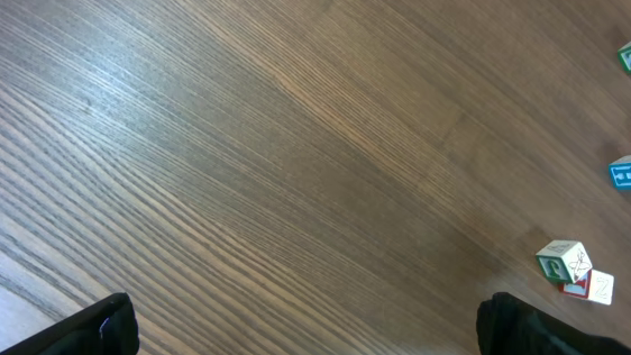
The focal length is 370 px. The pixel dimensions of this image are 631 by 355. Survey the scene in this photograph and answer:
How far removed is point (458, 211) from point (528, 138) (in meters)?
0.119

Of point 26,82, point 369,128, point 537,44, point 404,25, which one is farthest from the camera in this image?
point 537,44

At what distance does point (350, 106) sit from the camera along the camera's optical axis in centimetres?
32.6

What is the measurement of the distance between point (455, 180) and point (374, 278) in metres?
0.124

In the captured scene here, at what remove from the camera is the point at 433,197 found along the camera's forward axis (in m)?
0.341

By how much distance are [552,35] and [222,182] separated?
39.6 cm

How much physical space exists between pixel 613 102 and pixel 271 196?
0.419 m

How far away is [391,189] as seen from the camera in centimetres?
32.9

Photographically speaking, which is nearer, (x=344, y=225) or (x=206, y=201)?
(x=206, y=201)

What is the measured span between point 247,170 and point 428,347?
0.735ft

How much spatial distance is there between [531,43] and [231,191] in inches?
14.11

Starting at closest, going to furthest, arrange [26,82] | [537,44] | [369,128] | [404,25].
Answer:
[26,82]
[369,128]
[404,25]
[537,44]

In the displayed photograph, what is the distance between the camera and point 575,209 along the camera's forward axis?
0.392 m

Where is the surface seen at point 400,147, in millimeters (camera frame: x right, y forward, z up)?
(78, 337, 27)

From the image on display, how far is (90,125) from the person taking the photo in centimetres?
26.3

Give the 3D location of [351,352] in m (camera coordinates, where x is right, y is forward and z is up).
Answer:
(0.030, 0.302, -0.146)

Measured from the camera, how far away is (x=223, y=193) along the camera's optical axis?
28.6cm

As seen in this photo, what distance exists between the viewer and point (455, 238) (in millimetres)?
344

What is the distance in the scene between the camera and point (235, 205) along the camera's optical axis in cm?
28.7

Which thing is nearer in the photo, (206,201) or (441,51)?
(206,201)

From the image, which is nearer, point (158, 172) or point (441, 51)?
point (158, 172)

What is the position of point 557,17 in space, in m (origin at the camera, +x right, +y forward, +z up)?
(0.274, 0.414, 0.182)

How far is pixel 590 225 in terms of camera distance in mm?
395
